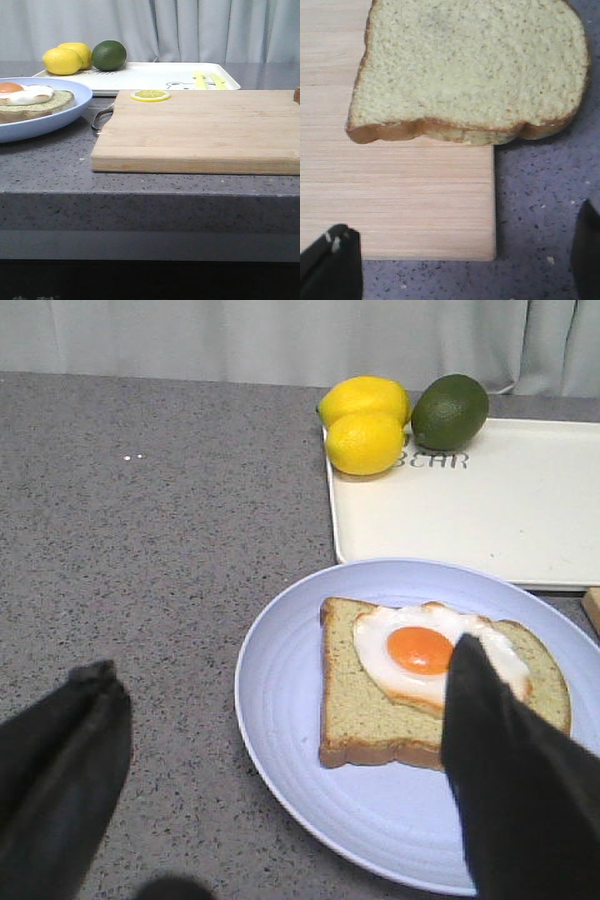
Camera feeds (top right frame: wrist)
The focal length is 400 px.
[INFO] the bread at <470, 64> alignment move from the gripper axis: right by 0.5 cm and up by 2.8 cm
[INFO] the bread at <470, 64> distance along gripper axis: 14.7 cm
